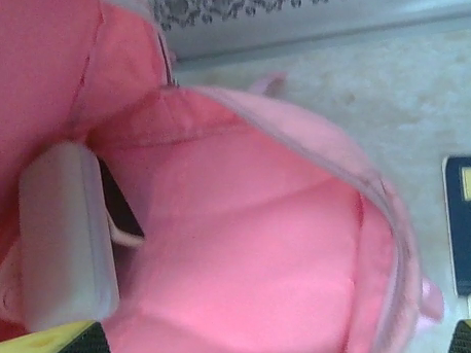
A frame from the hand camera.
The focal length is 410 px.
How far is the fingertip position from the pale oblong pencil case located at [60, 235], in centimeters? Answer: About 25.6 centimeters.
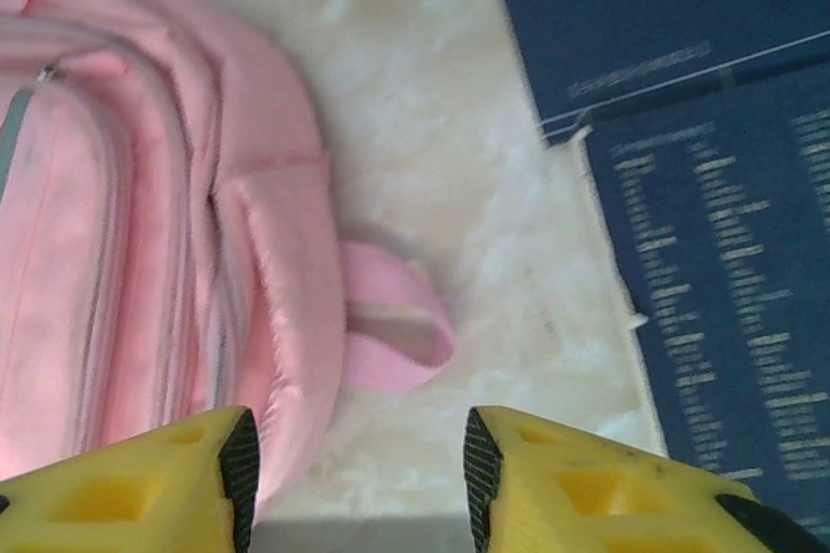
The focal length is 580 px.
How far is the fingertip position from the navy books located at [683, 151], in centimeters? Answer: About 17.2 centimeters.
